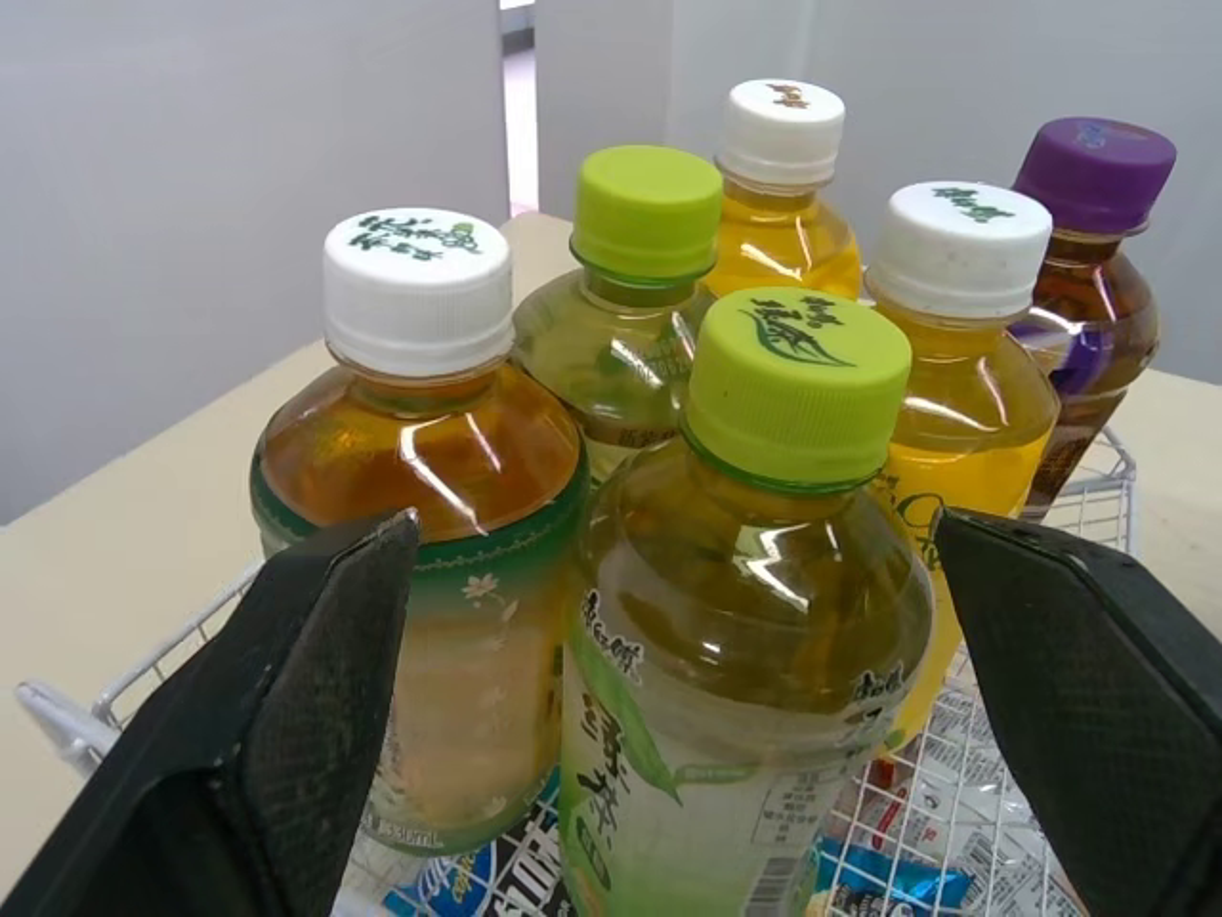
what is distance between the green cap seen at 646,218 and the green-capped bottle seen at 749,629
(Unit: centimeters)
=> It's about 8 cm.
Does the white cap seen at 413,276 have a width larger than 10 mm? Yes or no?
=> Yes.
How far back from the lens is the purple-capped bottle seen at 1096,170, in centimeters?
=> It's 18 cm away.
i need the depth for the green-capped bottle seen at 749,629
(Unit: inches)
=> Close to 4 in.
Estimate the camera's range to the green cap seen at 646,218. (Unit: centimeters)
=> 15 cm or so.
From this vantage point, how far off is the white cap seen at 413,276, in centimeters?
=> It's roughly 12 cm from the lens.
